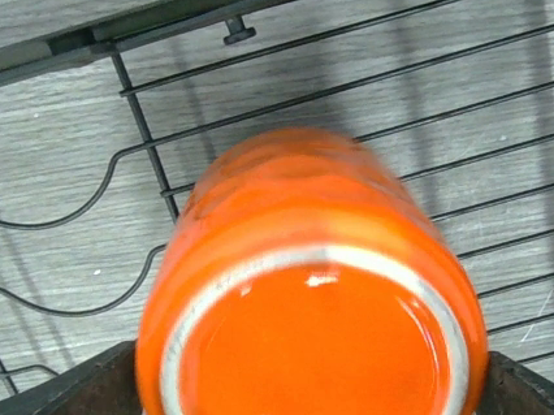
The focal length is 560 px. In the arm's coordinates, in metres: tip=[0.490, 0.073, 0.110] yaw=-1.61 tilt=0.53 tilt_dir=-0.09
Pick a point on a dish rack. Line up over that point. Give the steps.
Dish rack: at (470, 87)
Going straight down, the gripper lands at: (306, 355)
Error right in the image ≈ 0.063 m
Error up in the image ≈ 0.068 m
Image right, in the arm's axes = (cos(yaw), sin(yaw)) = (cos(-1.61), sin(-1.61)) = (-0.039, -0.999)
Image up, in the arm's axes = (-sin(yaw), cos(yaw)) = (0.999, -0.039)
Move = error right × image right + error up × image up = 0.063 × (-0.039, -0.999) + 0.068 × (0.999, -0.039) = (0.065, -0.066) m
Goal = tip + move = (0.490, 0.073) + (0.065, -0.066) = (0.555, 0.007) m
Length of the move = √(0.065² + (-0.066)²) = 0.093 m
Already lined up (within 0.02 m)? 0.093 ≥ 0.02, so no
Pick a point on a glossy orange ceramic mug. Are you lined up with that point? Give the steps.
Glossy orange ceramic mug: at (312, 351)
Going straight down, the gripper lands at: (306, 355)
Error right in the image ≈ 0.001 m
Error up in the image ≈ 0.015 m
Image right, in the arm's axes = (cos(yaw), sin(yaw)) = (cos(-1.61), sin(-1.61)) = (-0.039, -0.999)
Image up, in the arm's axes = (-sin(yaw), cos(yaw)) = (0.999, -0.039)
Move = error right × image right + error up × image up = 0.001 × (-0.039, -0.999) + 0.015 × (0.999, -0.039) = (0.015, -0.002) m
Goal = tip + move = (0.490, 0.073) + (0.015, -0.002) = (0.505, 0.071) m
Length of the move = √(0.015² + (-0.002)²) = 0.015 m
Lined up (within 0.02 m)? 0.015 < 0.02, so yes
